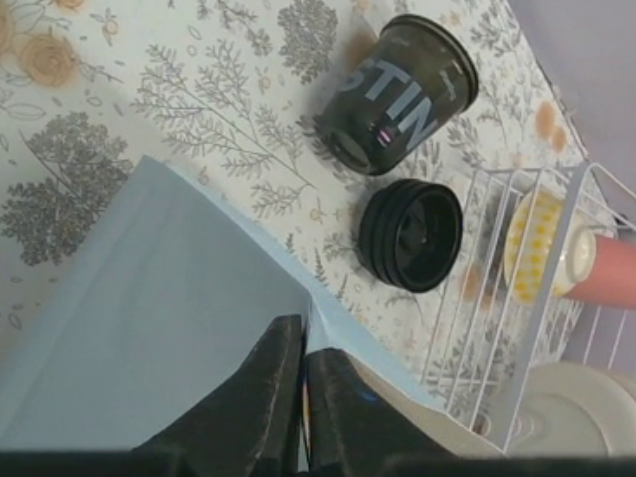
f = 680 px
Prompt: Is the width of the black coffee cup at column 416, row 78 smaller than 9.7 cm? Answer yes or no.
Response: yes

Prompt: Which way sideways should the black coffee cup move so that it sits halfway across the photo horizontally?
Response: left

